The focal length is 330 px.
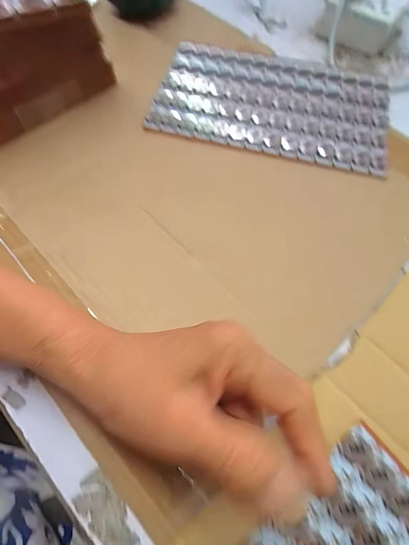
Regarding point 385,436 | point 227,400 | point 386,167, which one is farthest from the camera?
point 386,167

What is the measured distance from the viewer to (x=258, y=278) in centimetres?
36.6

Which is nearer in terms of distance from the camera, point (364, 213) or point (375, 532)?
point (375, 532)

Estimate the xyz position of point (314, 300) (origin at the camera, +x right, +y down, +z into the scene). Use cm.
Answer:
(12.1, 3.1, 35.9)

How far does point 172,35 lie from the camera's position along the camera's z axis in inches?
17.12

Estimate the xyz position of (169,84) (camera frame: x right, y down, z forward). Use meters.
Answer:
(-0.039, -0.210, 0.364)

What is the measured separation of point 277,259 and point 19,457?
334mm

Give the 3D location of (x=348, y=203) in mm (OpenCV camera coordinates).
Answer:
(145, -69, 328)

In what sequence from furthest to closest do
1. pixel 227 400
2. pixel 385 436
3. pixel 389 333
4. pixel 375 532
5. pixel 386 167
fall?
pixel 386 167 → pixel 389 333 → pixel 385 436 → pixel 375 532 → pixel 227 400

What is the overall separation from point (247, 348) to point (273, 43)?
0.451 metres

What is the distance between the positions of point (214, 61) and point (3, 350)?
15.02 inches

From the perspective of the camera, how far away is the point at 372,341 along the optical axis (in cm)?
25.0

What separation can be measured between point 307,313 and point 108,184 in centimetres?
24.8

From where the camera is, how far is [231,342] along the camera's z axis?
0.159m

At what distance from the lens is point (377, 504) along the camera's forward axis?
0.199m

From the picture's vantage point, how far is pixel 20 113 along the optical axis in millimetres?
319

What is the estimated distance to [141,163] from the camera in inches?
12.84

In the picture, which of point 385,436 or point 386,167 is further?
point 386,167

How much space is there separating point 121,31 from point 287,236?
13.49 inches

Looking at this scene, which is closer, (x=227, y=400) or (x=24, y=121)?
(x=227, y=400)

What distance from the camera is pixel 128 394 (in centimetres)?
15.6

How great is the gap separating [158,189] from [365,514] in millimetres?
295

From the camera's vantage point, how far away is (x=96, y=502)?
0.201 metres
